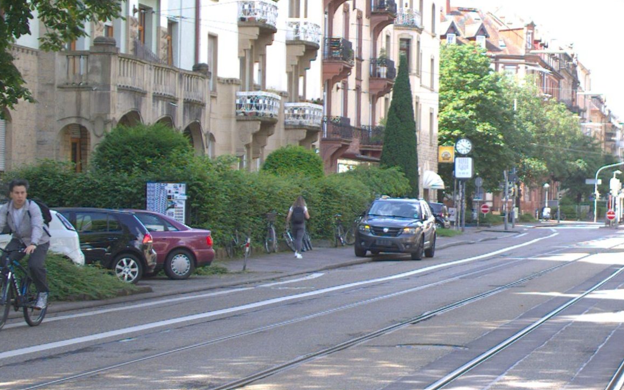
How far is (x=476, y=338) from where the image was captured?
20887mm

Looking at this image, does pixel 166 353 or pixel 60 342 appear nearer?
pixel 166 353

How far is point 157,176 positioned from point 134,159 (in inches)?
55.7

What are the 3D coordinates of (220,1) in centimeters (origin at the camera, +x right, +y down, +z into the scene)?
(-319, -672, 6519)

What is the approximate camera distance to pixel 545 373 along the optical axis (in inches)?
658

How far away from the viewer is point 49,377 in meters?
15.7

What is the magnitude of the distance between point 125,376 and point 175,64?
126 feet

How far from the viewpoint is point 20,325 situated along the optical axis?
22.7 m

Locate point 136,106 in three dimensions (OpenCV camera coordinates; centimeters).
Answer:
(-476, -239, 5069)

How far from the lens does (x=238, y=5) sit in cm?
6853

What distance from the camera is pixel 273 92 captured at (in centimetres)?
6892

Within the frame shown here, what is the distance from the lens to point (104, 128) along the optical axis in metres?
49.9

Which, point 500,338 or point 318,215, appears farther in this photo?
point 318,215

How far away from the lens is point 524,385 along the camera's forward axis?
15575 millimetres

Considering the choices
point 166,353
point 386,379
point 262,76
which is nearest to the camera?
point 386,379

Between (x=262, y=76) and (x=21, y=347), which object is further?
(x=262, y=76)

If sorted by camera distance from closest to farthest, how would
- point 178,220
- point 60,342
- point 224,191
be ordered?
point 60,342, point 178,220, point 224,191

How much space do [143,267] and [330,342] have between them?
47.5 ft

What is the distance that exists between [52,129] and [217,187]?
784 centimetres

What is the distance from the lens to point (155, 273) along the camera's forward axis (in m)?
34.4

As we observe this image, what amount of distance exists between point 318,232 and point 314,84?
31.7m

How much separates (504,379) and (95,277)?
13.6m

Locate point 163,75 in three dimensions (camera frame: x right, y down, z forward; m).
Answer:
(-4.21, -3.38, 52.90)
